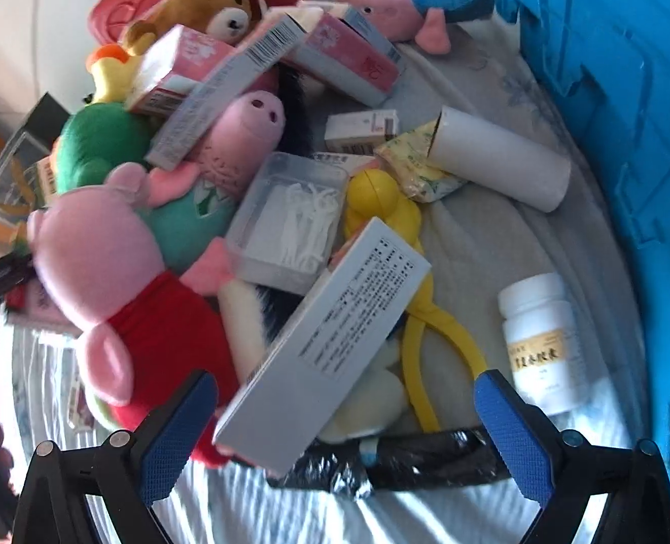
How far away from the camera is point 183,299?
0.17 meters

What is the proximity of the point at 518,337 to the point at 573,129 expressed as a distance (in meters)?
0.21

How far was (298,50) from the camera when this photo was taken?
0.592 ft

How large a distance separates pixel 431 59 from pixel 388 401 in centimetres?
33.3

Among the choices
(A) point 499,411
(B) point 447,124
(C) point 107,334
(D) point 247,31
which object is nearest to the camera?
(A) point 499,411

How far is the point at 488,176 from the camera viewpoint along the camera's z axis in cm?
18.6

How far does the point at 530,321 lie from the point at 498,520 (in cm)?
13.3

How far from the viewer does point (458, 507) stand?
0.469 ft

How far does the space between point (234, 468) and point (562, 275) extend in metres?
0.27

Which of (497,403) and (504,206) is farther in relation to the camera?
(504,206)

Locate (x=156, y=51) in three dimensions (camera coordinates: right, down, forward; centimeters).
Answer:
(-14.0, -17.1, 17.0)

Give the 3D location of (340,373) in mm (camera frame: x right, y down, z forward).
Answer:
(2, 47, 140)

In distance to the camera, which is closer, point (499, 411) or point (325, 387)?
point (499, 411)

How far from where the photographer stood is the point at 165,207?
0.624 ft

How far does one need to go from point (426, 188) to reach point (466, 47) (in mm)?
227

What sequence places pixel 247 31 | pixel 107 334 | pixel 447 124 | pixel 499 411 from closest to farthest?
pixel 499 411 → pixel 107 334 → pixel 447 124 → pixel 247 31

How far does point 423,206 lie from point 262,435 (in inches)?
6.99

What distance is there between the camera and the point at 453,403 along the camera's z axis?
0.564 ft

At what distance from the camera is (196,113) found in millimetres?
170

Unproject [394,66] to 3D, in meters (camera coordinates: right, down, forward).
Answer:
(0.052, -0.191, 0.243)

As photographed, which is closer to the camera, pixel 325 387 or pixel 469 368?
pixel 325 387

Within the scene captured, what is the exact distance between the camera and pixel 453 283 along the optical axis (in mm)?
195

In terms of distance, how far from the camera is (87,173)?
16.9cm
